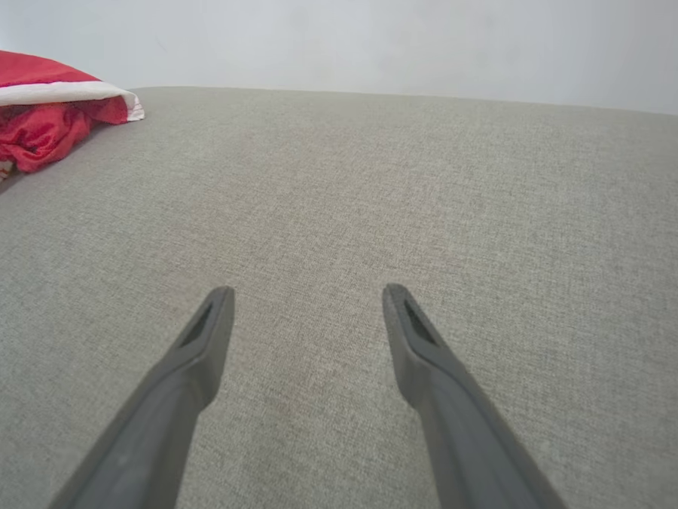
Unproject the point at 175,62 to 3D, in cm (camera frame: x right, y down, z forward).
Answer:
(-30.4, -35.6, 69.4)

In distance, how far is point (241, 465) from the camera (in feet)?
0.434

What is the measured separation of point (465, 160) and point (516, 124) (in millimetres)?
70

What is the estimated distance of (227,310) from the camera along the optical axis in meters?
0.101

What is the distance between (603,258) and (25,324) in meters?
0.307

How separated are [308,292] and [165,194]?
150 mm

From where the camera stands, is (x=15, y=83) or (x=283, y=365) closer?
(x=283, y=365)

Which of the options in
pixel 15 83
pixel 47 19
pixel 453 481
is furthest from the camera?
pixel 47 19

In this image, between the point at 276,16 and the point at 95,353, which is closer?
the point at 95,353

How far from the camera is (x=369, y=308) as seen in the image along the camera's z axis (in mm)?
170

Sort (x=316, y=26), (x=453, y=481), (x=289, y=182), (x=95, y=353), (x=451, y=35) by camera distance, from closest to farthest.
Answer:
(x=453, y=481)
(x=95, y=353)
(x=289, y=182)
(x=451, y=35)
(x=316, y=26)

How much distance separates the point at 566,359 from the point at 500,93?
0.451m

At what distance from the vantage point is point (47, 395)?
0.165 metres

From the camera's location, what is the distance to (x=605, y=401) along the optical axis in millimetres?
130

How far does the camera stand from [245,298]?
185mm

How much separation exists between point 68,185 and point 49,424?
0.710 ft

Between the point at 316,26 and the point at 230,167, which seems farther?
the point at 316,26

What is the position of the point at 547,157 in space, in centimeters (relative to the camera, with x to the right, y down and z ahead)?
(13.3, -6.2, 24.5)

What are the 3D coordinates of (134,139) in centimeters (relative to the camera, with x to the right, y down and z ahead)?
(-19.4, -11.0, 34.9)

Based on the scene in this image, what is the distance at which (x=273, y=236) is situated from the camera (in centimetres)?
21.3

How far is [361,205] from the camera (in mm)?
225

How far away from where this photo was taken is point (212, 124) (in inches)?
13.78

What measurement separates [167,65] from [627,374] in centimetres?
82.1
